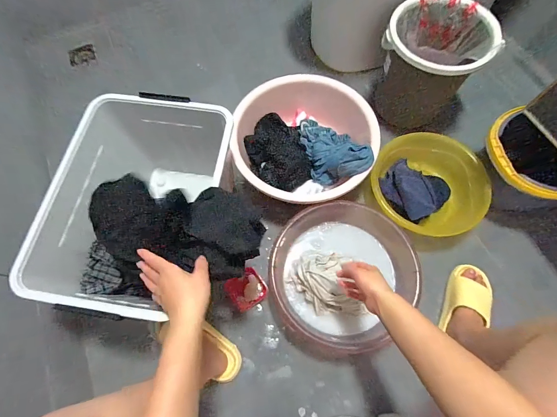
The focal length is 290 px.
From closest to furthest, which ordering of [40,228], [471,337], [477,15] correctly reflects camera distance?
1. [40,228]
2. [471,337]
3. [477,15]

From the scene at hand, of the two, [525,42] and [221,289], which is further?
[525,42]

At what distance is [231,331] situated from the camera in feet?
2.431

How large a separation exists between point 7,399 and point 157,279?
0.417 meters

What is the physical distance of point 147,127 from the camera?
2.454 feet

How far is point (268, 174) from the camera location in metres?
0.822

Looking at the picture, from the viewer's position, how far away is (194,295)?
40.9 cm

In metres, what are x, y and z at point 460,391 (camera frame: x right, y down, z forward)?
(0.205, 0.208, 0.330)

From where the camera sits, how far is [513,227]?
0.814 m

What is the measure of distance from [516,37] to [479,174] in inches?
23.92

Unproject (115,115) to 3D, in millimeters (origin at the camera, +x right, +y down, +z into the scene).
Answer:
(-379, -215, 685)

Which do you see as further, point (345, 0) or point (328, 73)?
point (328, 73)

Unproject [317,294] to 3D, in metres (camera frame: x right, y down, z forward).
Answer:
(0.091, 0.204, 0.688)

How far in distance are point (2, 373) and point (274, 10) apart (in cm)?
125.2

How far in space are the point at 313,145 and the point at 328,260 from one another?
30.9 centimetres

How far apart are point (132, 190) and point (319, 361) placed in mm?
600

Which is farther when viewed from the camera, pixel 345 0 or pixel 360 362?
pixel 345 0

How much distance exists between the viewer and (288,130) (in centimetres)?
82.7

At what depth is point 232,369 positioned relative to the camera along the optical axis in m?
0.698

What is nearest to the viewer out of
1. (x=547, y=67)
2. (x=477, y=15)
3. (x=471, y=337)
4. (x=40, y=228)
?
(x=40, y=228)

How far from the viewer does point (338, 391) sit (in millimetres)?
716

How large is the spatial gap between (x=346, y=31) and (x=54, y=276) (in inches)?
45.45

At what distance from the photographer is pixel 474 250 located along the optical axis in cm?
81.9
